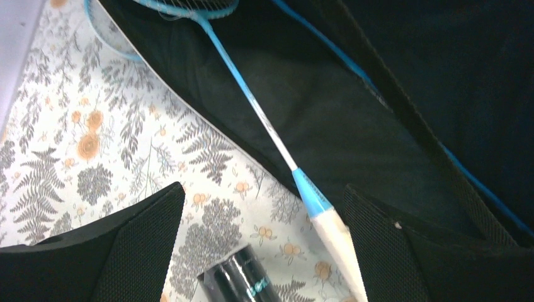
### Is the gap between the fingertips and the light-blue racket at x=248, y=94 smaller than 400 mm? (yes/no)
yes

